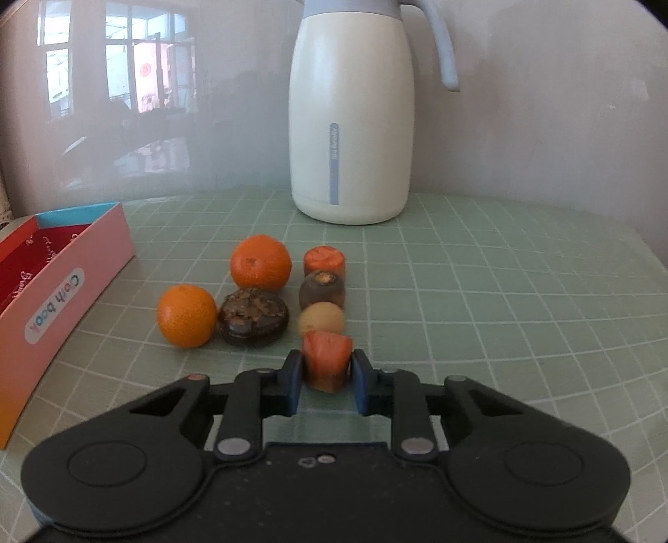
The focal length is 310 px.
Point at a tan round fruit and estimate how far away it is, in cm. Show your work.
Location: (321, 319)
Edge pixels: (296, 321), (344, 317)
Size in pixels = √((344 − 296)² + (321 − 317)²) = 48 px
Physical size ≈ 2.6 cm
Distance = focal length × physical size / size in pixels = 310 × 2.6 / 48 = 16.8 cm
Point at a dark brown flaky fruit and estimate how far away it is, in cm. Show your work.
Location: (252, 317)
Edge pixels: (218, 317), (289, 317)
Size in pixels = 289 − 218 = 71 px
Physical size ≈ 4.1 cm
Distance = focal length × physical size / size in pixels = 310 × 4.1 / 71 = 17.9 cm
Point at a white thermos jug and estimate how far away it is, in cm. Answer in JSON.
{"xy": [350, 121], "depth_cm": 24.1}
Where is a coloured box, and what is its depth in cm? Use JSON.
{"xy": [62, 292], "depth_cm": 17.0}
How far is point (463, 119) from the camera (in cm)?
33.3
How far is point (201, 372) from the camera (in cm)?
16.3
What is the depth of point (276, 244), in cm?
20.6
